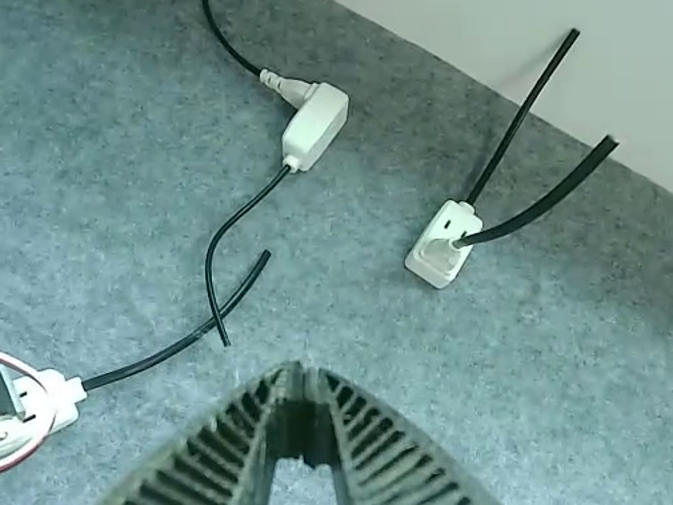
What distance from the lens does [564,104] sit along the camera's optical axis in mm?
405

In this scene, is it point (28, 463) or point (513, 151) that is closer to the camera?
point (28, 463)

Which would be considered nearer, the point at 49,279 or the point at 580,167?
the point at 580,167

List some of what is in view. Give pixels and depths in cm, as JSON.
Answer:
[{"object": "angled white connector", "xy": [315, 117], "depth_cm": 35.9}, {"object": "small socket", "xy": [440, 247], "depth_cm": 34.8}]

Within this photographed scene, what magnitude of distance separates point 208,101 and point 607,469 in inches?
12.96

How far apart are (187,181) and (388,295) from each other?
0.452 ft

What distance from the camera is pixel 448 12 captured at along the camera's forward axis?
15.30 inches

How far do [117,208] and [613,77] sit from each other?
0.308 metres

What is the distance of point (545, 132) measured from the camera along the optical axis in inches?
16.53

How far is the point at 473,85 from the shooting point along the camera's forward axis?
420mm

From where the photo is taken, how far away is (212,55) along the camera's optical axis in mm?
392

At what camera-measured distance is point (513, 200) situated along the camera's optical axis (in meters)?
0.398

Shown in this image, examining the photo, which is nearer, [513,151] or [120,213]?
[120,213]

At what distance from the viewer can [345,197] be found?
0.376m

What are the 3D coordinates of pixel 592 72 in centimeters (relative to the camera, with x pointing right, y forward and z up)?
(15.9, 37.5, 11.2)

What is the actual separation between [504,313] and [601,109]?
0.151 metres

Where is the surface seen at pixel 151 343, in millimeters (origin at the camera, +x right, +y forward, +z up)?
(-100, 326, -49)

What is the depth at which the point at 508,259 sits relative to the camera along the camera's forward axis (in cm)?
38.4
